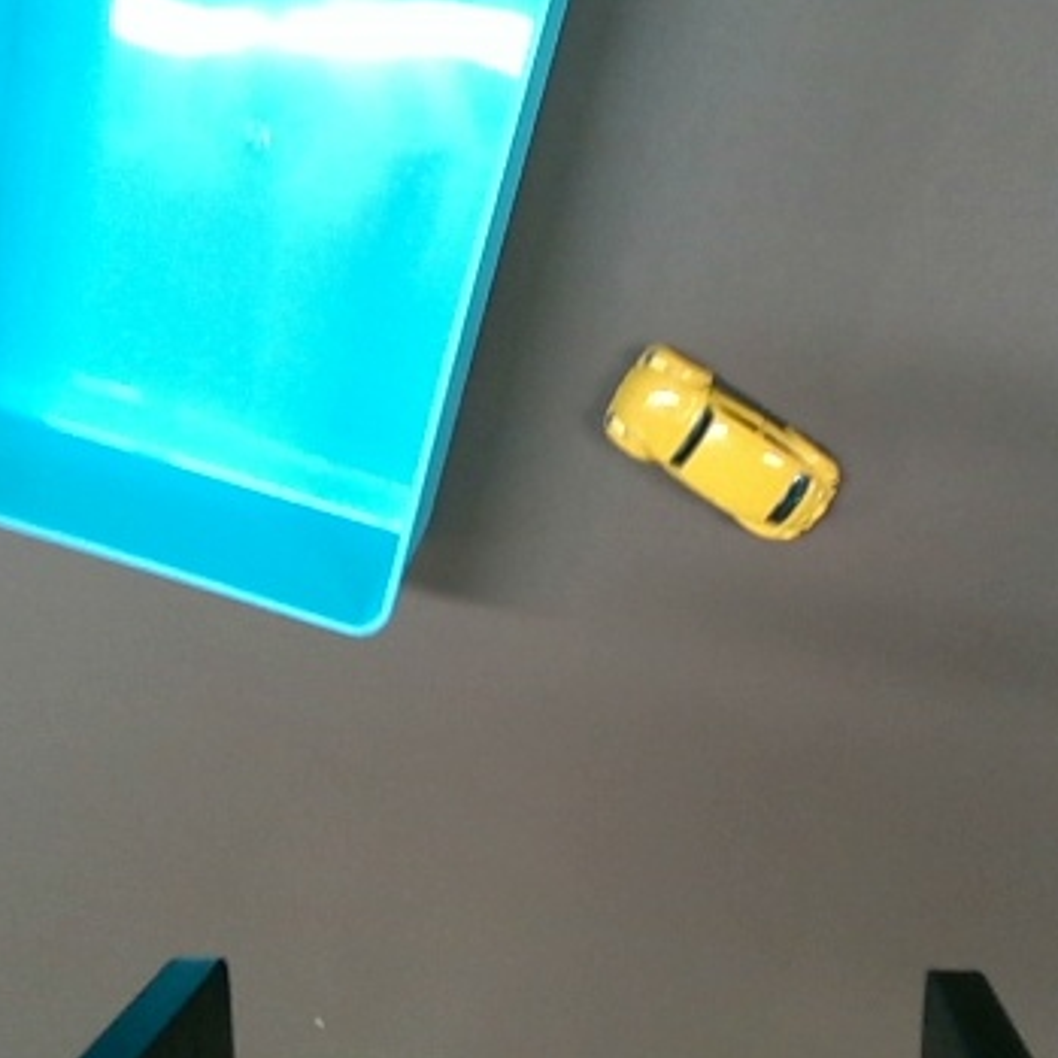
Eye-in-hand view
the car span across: 4.4 centimetres.
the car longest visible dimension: 10.4 centimetres.
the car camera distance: 49.9 centimetres.
